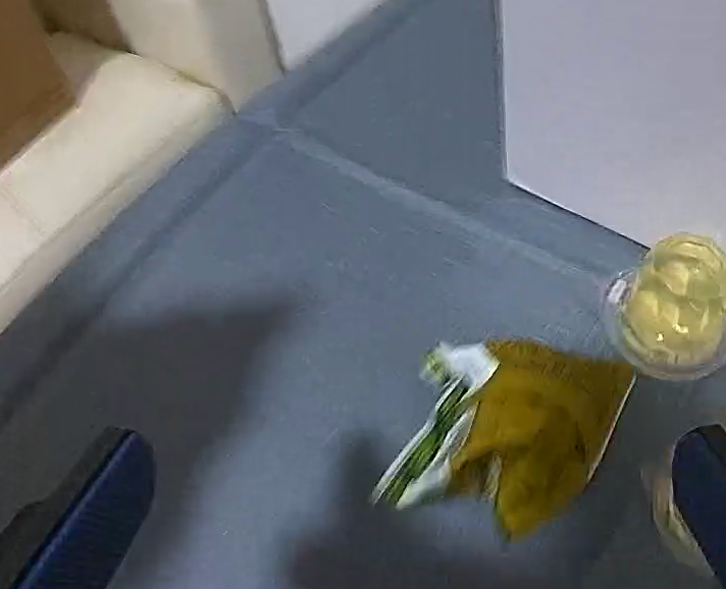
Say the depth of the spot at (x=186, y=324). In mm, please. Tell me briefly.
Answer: 230 mm, roughly.
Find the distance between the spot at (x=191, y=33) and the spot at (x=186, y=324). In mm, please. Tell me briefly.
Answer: About 625 mm apart.
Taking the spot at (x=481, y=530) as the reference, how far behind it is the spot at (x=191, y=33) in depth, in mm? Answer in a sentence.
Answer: My estimate is 561 mm.
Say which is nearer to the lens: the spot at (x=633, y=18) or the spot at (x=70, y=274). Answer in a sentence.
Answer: The nearer one is the spot at (x=633, y=18).
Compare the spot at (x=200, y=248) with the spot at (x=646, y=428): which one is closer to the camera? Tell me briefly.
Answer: the spot at (x=646, y=428)
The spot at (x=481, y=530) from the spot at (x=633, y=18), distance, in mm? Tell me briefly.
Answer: Roughly 149 mm in a straight line.
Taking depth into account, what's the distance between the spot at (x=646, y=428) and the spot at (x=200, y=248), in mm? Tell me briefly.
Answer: Approximately 180 mm.
